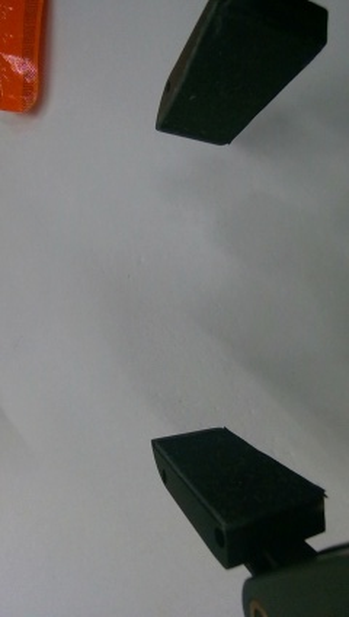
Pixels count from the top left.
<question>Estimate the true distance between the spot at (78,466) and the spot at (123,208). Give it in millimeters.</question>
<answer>142</answer>
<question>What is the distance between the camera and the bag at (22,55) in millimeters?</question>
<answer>147</answer>
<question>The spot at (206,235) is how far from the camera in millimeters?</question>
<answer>124</answer>
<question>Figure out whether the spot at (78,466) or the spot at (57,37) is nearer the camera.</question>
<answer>spot at (57,37)</answer>
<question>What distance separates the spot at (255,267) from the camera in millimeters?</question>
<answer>117</answer>
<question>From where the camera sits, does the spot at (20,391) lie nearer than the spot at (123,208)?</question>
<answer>Nope</answer>
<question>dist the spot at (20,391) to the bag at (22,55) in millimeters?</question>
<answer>177</answer>
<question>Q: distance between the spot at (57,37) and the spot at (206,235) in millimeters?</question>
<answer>117</answer>
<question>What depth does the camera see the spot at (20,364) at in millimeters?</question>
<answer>188</answer>
